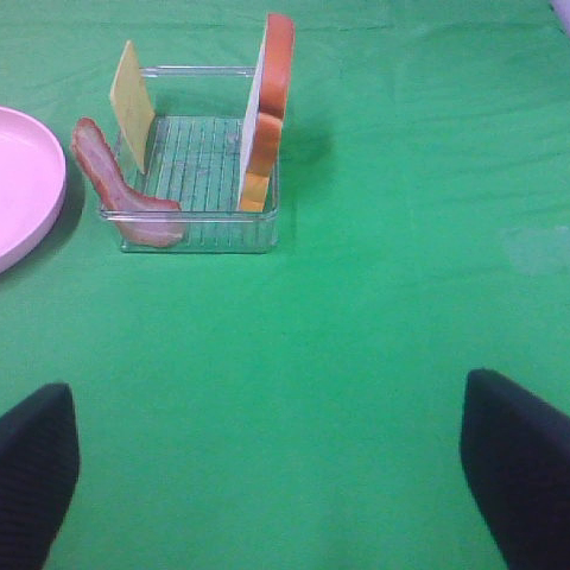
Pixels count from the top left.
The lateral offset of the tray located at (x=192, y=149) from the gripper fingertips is 2 inches left.
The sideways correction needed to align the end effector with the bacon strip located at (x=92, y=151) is 5 inches left.
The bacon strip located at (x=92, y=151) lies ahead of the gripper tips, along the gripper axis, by 13 inches.
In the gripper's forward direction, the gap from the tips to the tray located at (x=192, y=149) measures 17 inches.
